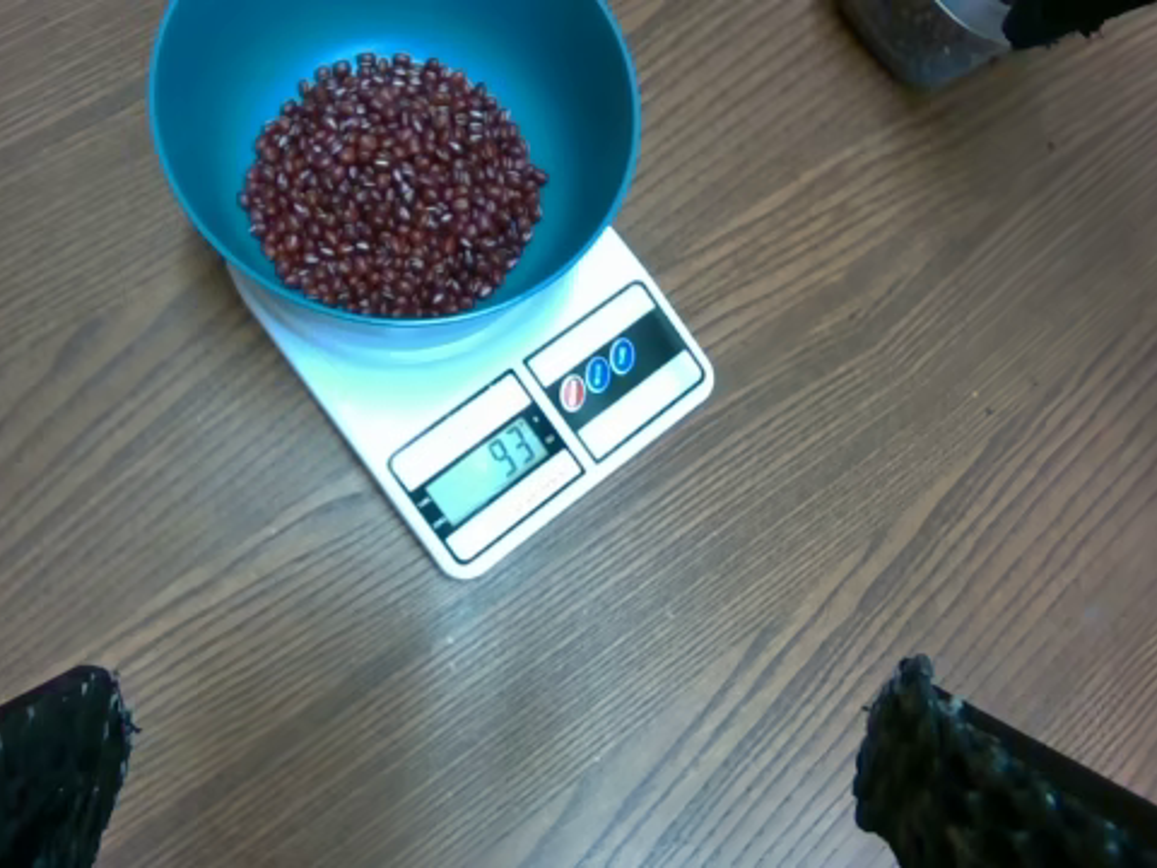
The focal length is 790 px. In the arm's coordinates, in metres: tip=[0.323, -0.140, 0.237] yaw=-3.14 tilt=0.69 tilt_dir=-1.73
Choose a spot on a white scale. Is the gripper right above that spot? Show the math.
White scale: pixel (492, 413)
Going straight down, the gripper lands at: (430, 642)
Offset right in the picture ~ 0.022 m
Offset up in the picture ~ 0.095 m
Picture right, in the arm's axes = (cos(yaw), sin(yaw)) = (cos(-3.14), sin(-3.14)) = (-1.000, -0.002)
Picture up, in the arm's axes = (-sin(yaw), cos(yaw)) = (0.002, -1.000)
Move = offset right * picture right + offset up * picture up = 0.022 * (-1.000, -0.002) + 0.095 * (0.002, -1.000) = (-0.022, -0.095) m
New position = tip + move = (0.323, -0.140) + (-0.022, -0.095) = (0.301, -0.235) m
Length of the move = sqrt((-0.022)**2 + (-0.095)**2) = 0.098 m
Lined up (within 0.02 m)? 0.098 >= 0.02, so no
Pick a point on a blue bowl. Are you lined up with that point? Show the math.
Blue bowl: pixel (242, 47)
Going straight down, the gripper lands at: (430, 642)
Offset right in the picture ~ -0.082 m
Offset up in the picture ~ 0.218 m
Picture right, in the arm's axes = (cos(yaw), sin(yaw)) = (cos(-3.14), sin(-3.14)) = (-1.000, -0.002)
Picture up, in the arm's axes = (-sin(yaw), cos(yaw)) = (0.002, -1.000)
Move = offset right * picture right + offset up * picture up = -0.082 * (-1.000, -0.002) + 0.218 * (0.002, -1.000) = (0.082, -0.218) m
New position = tip + move = (0.323, -0.140) + (0.082, -0.218) = (0.405, -0.358) m
Length of the move = sqrt(0.082**2 + (-0.218)**2) = 0.233 m
Lined up (within 0.02 m)? 0.233 >= 0.02, so no
